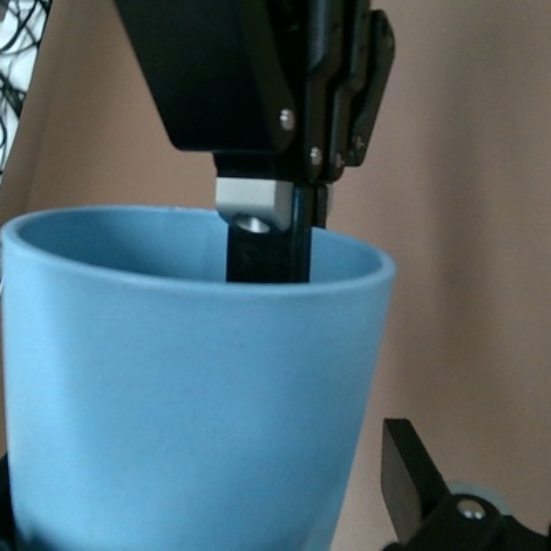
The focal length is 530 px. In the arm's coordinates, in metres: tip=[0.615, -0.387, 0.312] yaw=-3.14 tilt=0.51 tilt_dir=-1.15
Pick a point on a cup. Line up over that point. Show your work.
Cup: at (190, 388)
Going straight down, the gripper lands at: (227, 428)
Gap right in the picture ≈ 0.014 m, ignoring height (the point only appears left of the landing spot because of the viewpoint)
Gap up in the picture ≈ 0.006 m
Picture right, in the arm's axes = (cos(yaw), sin(yaw)) = (cos(-3.14), sin(-3.14)) = (-1.000, -0.002)
Picture up, in the arm's axes = (-sin(yaw), cos(yaw)) = (0.002, -1.000)
Move = gap right × picture right + gap up × picture up = 0.014 × (-1.000, -0.002) + 0.006 × (0.002, -1.000) = (-0.014, -0.006) m
New position = tip + move = (0.615, -0.387) + (-0.014, -0.006) = (0.601, -0.393) m
Distance to move = √((-0.014)² + (-0.006)²) = 0.015 m
Lined up before moving (within 0.02 m)? 0.015 < 0.02, so yes
